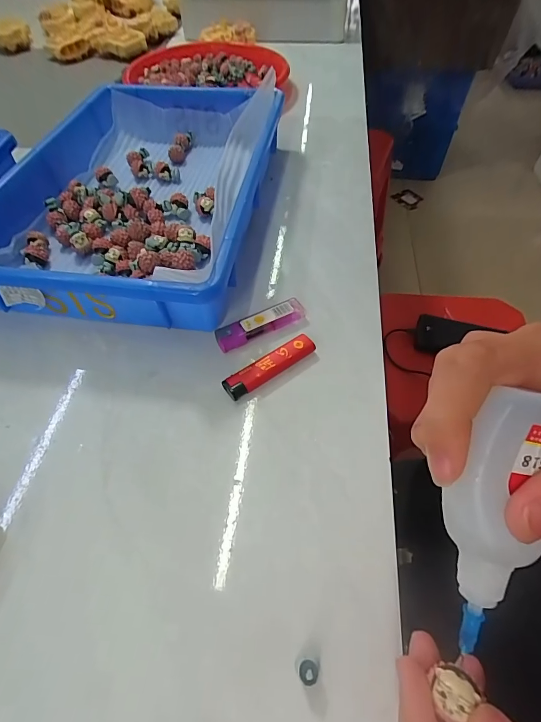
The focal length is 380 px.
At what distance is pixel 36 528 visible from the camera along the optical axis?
0.234m

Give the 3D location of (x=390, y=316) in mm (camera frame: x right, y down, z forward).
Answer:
(227, -83, 723)

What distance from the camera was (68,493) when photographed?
24.6cm

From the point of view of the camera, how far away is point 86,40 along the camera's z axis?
0.717 metres

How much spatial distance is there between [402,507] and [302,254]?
291mm

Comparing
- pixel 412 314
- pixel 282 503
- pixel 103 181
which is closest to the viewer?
pixel 282 503

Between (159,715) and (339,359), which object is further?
(339,359)

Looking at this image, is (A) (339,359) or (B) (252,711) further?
(A) (339,359)

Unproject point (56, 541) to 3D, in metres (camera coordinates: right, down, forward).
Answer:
(-0.128, 0.108, 0.230)

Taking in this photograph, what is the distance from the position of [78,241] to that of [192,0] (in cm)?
70.3

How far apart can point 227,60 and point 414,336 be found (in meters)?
0.596

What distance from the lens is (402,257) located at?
5.989ft

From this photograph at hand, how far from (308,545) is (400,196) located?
6.418 ft

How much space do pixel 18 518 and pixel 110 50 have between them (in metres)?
0.848

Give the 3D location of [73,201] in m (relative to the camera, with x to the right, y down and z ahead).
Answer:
(-0.215, -0.174, 0.417)

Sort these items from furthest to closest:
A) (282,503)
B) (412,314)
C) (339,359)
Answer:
(412,314)
(339,359)
(282,503)

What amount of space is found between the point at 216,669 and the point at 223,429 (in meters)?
0.136

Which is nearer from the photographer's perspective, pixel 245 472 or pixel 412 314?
pixel 245 472

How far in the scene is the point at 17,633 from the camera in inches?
7.92

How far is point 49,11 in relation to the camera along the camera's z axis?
807 millimetres

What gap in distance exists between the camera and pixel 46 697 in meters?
0.186

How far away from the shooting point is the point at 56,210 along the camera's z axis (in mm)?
403

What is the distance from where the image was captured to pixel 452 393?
4.83 inches
